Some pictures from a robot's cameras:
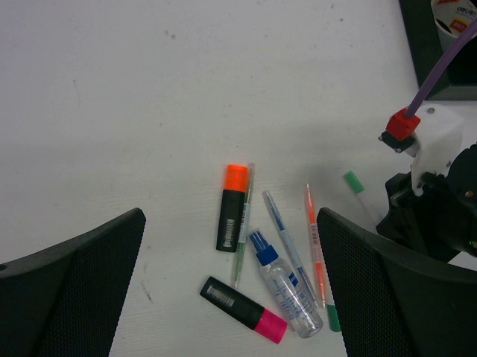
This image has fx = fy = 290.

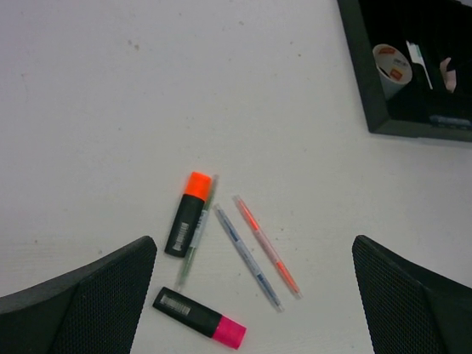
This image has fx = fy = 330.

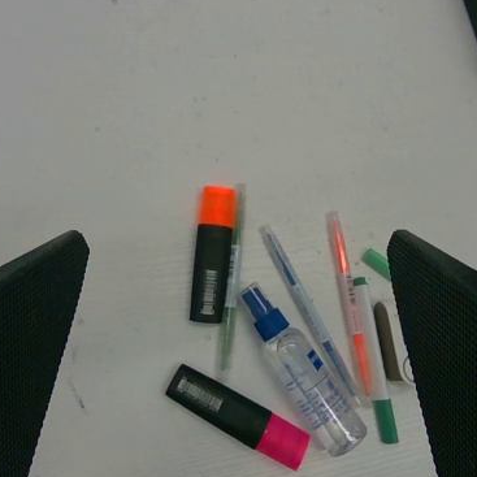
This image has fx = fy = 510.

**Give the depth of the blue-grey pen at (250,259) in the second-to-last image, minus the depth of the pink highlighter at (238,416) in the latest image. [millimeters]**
61 mm

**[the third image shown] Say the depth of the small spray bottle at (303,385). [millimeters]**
approx. 349 mm

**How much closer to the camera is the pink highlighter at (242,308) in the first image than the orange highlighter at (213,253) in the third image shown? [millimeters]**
60 mm

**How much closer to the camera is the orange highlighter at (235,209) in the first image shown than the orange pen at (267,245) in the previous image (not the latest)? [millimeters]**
74 mm

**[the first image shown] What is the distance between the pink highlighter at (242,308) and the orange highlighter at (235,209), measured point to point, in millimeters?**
approx. 110 mm

